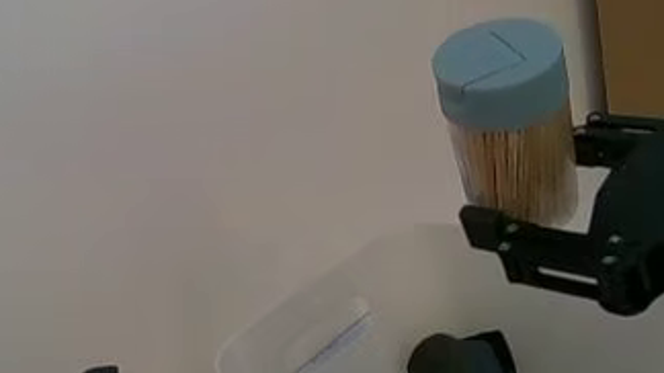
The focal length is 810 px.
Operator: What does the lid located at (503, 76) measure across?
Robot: ~47 mm
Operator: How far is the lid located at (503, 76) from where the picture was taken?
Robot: ~305 mm
